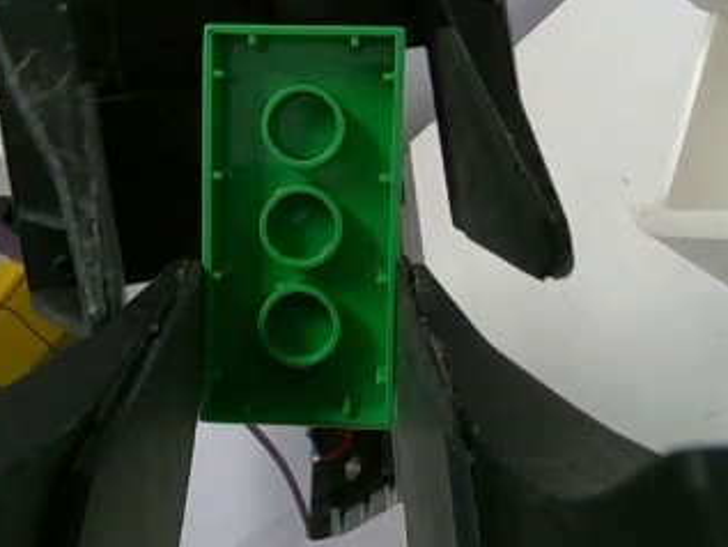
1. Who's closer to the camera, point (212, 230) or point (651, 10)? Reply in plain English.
Depth-wise, of point (212, 230) and point (651, 10), the nearer is point (212, 230).
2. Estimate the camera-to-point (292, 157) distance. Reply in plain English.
Relative to the camera, point (292, 157) sits at a depth of 14.1 centimeters.
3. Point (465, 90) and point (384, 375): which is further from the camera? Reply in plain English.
Comparing how far point (465, 90) and point (384, 375) are from the camera, the farther is point (465, 90).
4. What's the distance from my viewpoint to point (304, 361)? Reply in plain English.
The depth of point (304, 361) is 14.1 centimeters.
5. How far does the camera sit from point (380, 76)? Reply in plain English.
The estimated depth of point (380, 76) from the camera is 13.9 centimeters.
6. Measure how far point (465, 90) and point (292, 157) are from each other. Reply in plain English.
From point (465, 90) to point (292, 157) it is 8.6 centimeters.
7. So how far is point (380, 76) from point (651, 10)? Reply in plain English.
Point (651, 10) lies at a distance from point (380, 76) of about 65.4 centimeters.
